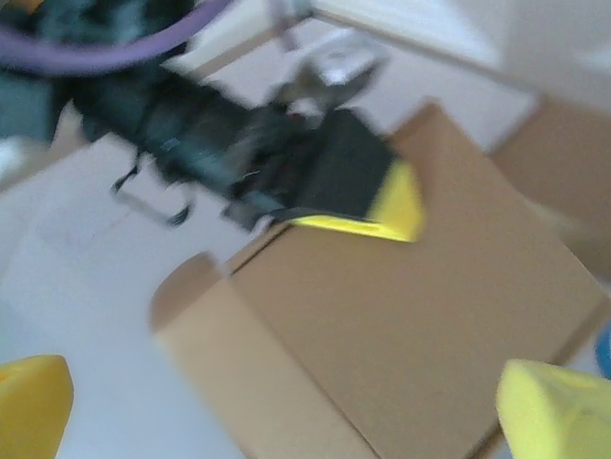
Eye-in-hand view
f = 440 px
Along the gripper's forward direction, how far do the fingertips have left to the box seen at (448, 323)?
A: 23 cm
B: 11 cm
B: 11 cm
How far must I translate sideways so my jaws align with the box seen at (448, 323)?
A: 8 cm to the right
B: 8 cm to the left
A: 8 cm to the right
